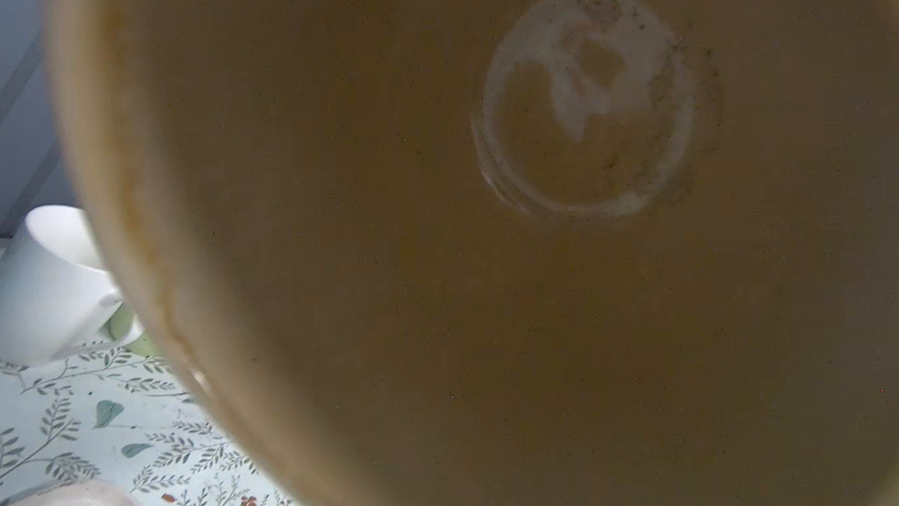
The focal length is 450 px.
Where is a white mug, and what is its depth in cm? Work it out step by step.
Pixel: (53, 295)
Edges: (12, 239), (72, 355)
Apparent size = √((72 − 12)² + (355 − 239)²) = 131 px
Physical size ≈ 9.9 cm
Distance from the camera = focal length × physical size ÷ apparent size = 450 × 9.9 ÷ 131 = 34.0 cm
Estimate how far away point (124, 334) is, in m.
0.42
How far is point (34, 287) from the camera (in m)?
0.32
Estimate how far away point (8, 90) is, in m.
0.39
